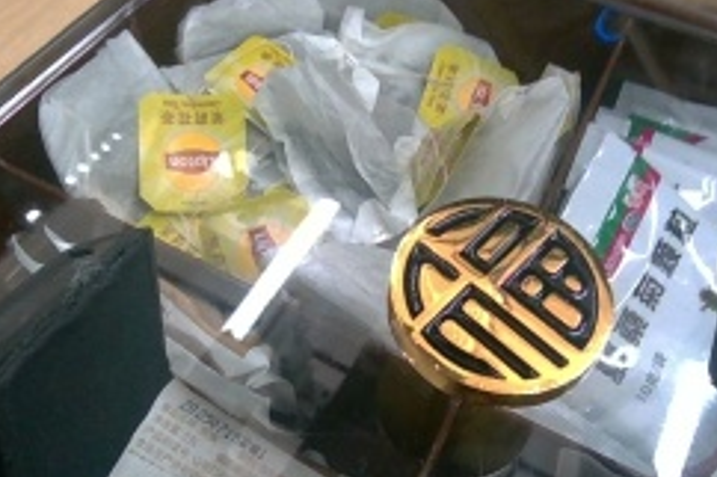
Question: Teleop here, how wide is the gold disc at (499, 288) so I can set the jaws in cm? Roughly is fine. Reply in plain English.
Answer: I'd put it at 3 centimetres.

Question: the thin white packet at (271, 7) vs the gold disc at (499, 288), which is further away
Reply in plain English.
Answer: The thin white packet.

